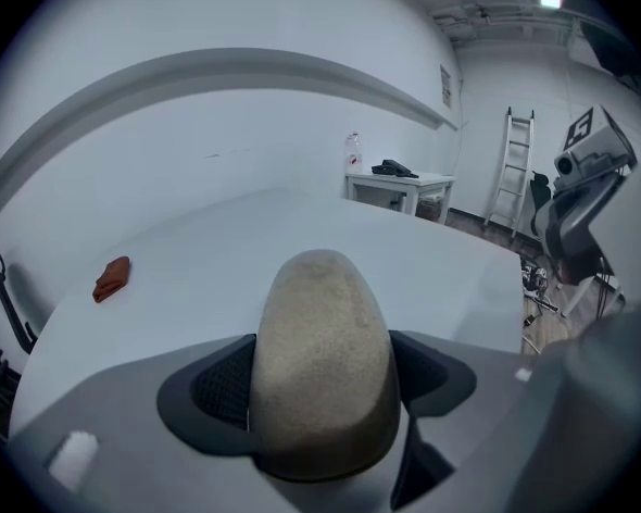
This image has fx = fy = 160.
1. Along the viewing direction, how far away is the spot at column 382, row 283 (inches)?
6.6 inches.
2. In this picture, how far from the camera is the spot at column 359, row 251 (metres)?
0.227 metres.
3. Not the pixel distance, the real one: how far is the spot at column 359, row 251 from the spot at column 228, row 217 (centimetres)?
40.9 centimetres.
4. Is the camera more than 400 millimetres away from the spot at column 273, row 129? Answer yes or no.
Yes.
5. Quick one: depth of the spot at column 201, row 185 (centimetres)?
65.0 centimetres.
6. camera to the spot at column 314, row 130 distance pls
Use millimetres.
838 millimetres.
